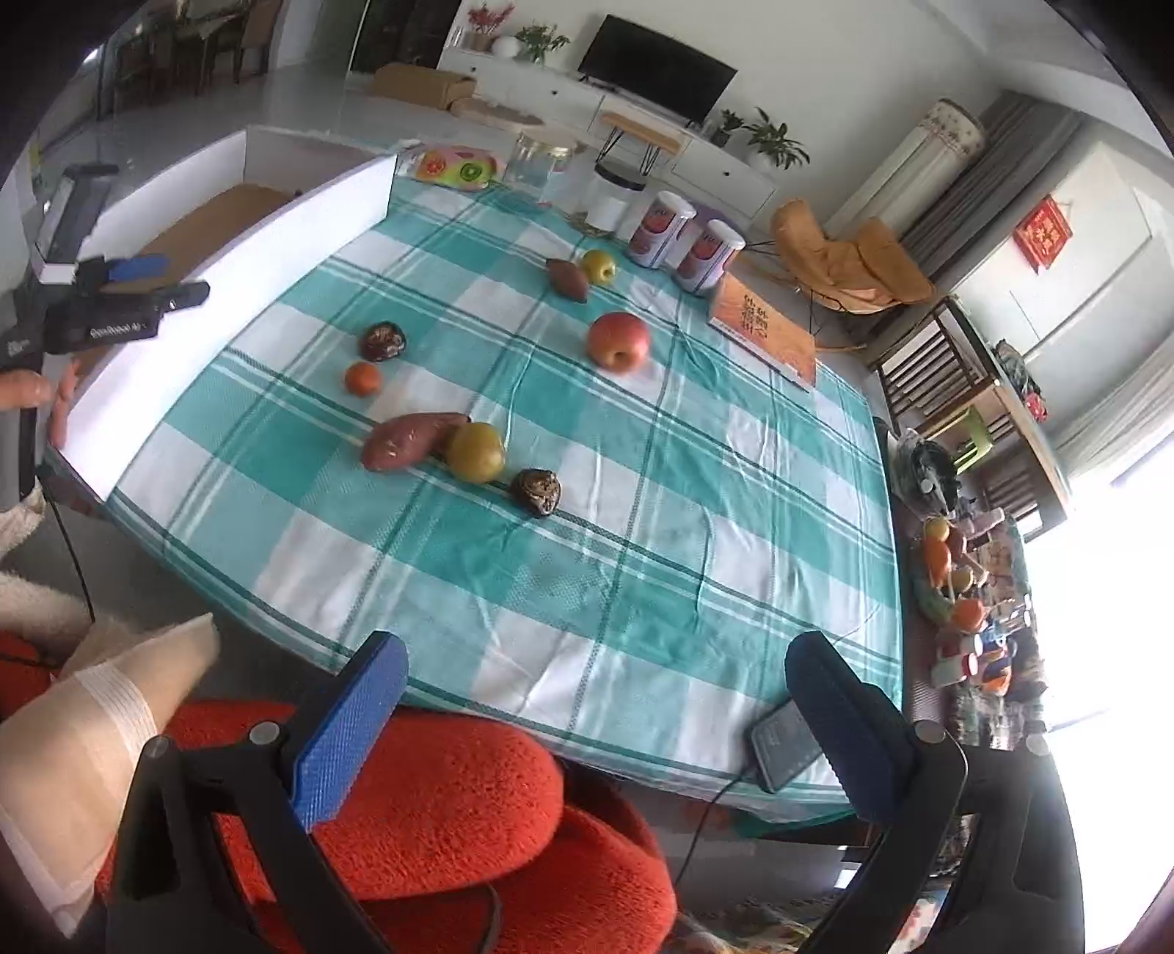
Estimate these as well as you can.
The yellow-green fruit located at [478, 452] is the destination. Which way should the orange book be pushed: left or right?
left
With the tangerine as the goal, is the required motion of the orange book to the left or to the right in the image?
left
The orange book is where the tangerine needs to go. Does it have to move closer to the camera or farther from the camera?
farther
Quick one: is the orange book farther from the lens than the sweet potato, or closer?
farther
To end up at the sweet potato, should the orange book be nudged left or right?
left
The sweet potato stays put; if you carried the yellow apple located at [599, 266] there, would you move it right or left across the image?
left
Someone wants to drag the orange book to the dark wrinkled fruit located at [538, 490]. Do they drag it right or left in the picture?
left
